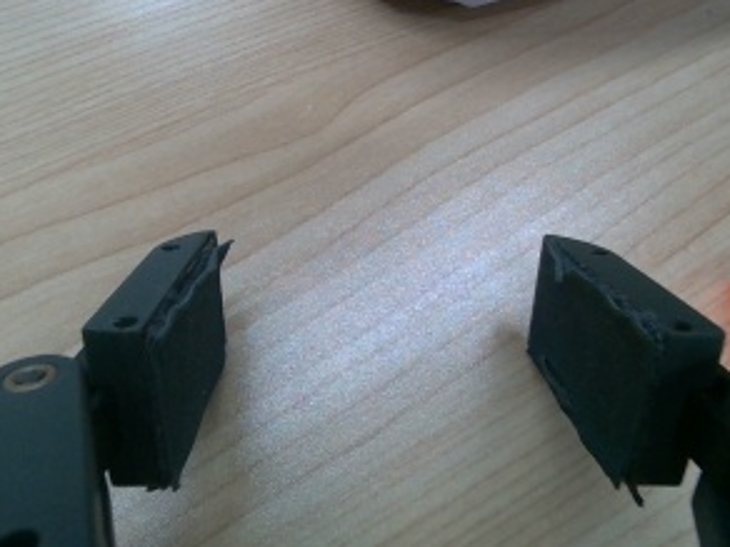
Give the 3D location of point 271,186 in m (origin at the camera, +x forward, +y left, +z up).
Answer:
(0.123, 0.021, 0.020)

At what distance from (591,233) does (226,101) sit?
0.301 feet

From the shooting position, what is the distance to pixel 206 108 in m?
0.13

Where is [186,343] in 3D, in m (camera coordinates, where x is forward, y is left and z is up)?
(0.075, 0.025, -0.010)

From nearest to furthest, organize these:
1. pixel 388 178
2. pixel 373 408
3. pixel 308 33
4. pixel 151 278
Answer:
pixel 151 278, pixel 373 408, pixel 388 178, pixel 308 33

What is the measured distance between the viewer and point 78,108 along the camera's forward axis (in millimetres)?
130

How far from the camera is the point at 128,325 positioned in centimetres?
6.5

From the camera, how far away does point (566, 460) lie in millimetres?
99

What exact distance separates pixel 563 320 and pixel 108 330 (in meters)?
0.07

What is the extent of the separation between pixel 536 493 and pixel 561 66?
10.9 cm

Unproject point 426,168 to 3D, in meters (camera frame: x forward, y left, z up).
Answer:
(0.128, -0.014, 0.024)

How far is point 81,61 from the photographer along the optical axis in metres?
0.14

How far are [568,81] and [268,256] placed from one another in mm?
92

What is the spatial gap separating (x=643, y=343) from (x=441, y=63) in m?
0.10

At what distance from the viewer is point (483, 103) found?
0.454ft

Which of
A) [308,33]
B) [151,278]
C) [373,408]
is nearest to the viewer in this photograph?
[151,278]

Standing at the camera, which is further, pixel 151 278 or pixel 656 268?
pixel 656 268

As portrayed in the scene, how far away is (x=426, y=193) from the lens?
124 mm

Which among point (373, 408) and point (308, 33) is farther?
point (308, 33)

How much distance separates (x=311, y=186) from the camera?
124 mm

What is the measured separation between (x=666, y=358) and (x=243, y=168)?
0.09 meters

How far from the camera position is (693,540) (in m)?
0.09

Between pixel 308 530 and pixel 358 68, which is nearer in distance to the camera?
pixel 308 530
